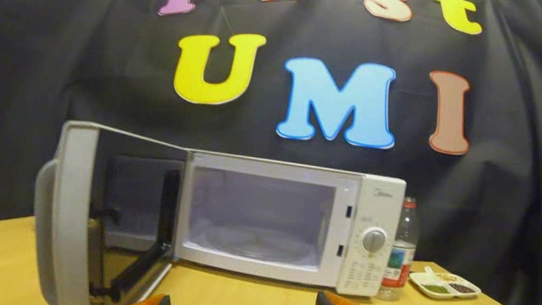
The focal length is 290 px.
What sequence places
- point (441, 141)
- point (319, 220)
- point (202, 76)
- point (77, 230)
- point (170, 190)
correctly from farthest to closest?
point (202, 76) > point (441, 141) > point (319, 220) > point (170, 190) > point (77, 230)

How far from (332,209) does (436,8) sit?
40.01 inches

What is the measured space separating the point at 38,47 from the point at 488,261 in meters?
1.758

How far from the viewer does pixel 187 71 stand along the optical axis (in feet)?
3.049

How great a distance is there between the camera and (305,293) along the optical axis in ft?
1.447

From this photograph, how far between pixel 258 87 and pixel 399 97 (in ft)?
1.417

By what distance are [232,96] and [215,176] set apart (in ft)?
1.480

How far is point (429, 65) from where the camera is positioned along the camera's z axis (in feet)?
2.696

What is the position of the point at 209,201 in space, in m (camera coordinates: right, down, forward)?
(-0.114, 0.102, 0.524)

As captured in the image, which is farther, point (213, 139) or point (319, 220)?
point (213, 139)

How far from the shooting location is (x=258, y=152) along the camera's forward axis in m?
0.856

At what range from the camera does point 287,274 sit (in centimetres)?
46.9

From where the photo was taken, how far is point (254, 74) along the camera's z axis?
897 mm

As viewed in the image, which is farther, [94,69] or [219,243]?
[94,69]

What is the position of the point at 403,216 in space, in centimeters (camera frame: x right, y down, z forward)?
(23.6, 12.2, 46.8)

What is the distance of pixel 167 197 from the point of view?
41.4 cm

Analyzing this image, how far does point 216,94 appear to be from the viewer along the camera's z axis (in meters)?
0.900

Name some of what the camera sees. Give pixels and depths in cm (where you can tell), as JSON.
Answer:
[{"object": "white microwave", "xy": [284, 221]}, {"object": "plastic water bottle", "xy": [402, 247]}, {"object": "small white dish", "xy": [444, 286], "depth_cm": 48.1}]
